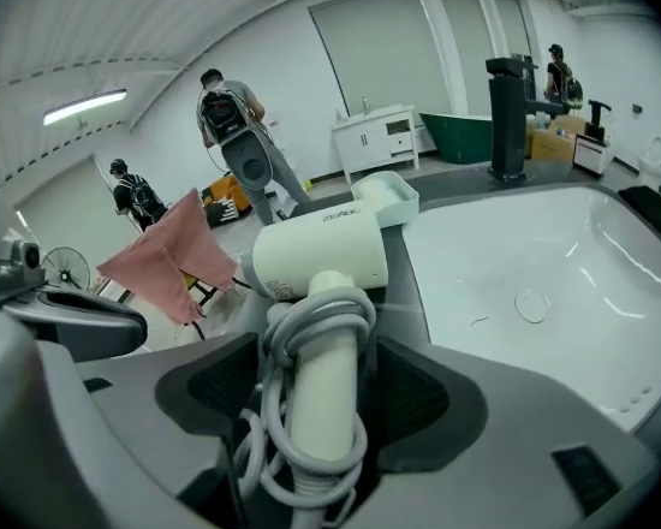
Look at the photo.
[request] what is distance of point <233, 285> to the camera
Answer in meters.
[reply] 1.470m
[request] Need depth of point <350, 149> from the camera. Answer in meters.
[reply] 2.023m
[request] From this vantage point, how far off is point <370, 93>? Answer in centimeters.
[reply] 192.2cm
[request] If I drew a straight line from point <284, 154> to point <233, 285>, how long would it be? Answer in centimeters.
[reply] 203.6cm
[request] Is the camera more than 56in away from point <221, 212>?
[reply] Yes
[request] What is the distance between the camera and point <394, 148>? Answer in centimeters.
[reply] 196.6cm
